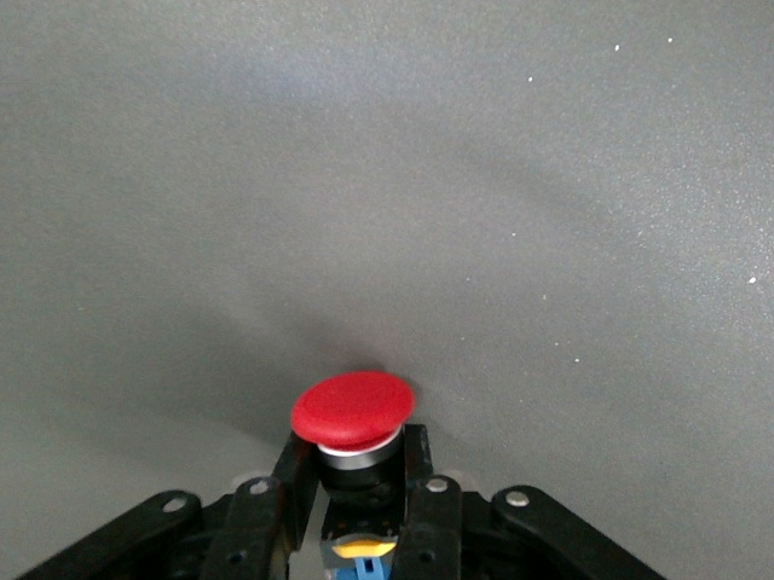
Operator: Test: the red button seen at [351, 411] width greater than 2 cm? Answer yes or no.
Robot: yes
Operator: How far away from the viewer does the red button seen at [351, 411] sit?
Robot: 13.8 cm
